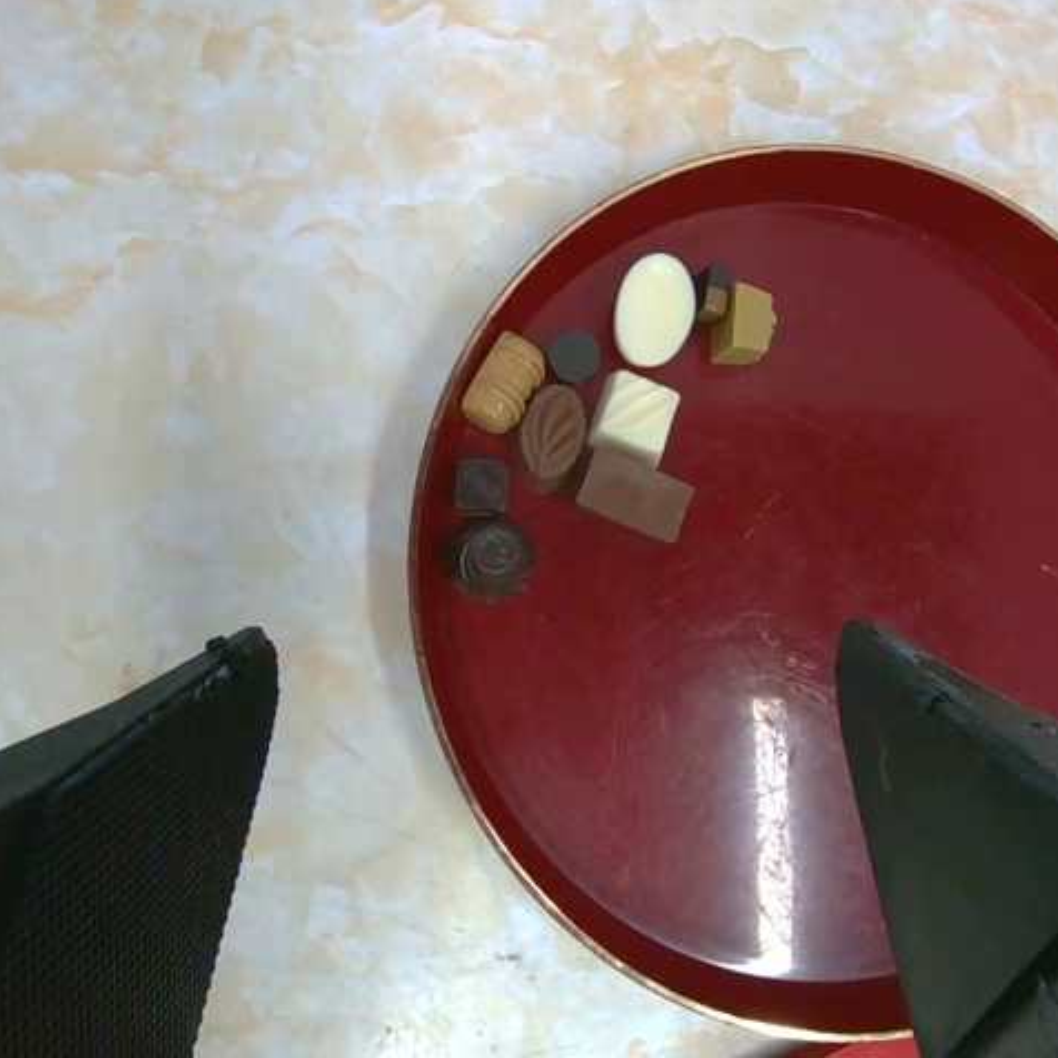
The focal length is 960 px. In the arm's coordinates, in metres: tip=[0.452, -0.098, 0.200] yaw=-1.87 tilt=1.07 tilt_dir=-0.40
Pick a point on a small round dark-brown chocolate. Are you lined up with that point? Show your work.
Small round dark-brown chocolate: at (490, 552)
Going straight down, the gripper lands at: (461, 682)
Error right in the picture ≈ 0.007 m
Error up in the picture ≈ 0.041 m
Picture right, in the arm's axes = (cos(yaw), sin(yaw)) = (cos(-1.87), sin(-1.87)) = (-0.295, -0.956)
Picture up, in the arm's axes = (-sin(yaw), cos(yaw)) = (0.956, -0.295)
Move = error right × picture right + error up × picture up = 0.007 × (-0.295, -0.956) + 0.041 × (0.956, -0.295) = (0.037, -0.019) m
New position = tip + move = (0.452, -0.098) + (0.037, -0.019) = (0.489, -0.117) m
Length of the move = √(0.037² + (-0.019)²) = 0.042 m
Lined up (within 0.02 m)? 0.042 ≥ 0.02, so no
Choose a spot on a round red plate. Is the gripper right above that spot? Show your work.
Round red plate: at (950, 470)
Going straight down, the gripper lands at: (461, 682)
Error right in the picture ≈ 0.181 m
Error up in the picture ≈ 0.080 m
Picture right, in the arm's axes = (cos(yaw), sin(yaw)) = (cos(-1.87), sin(-1.87)) = (-0.295, -0.956)
Picture up, in the arm's axes = (-sin(yaw), cos(yaw)) = (0.956, -0.295)
Move = error right × picture right + error up × picture up = 0.181 × (-0.295, -0.956) + 0.080 × (0.956, -0.295) = (0.023, -0.197) m
New position = tip + move = (0.452, -0.098) + (0.023, -0.197) = (0.475, -0.295) m
Length of the move = √(0.023² + (-0.197)²) = 0.198 m
Lined up (within 0.02 m)? 0.198 ≥ 0.02, so no
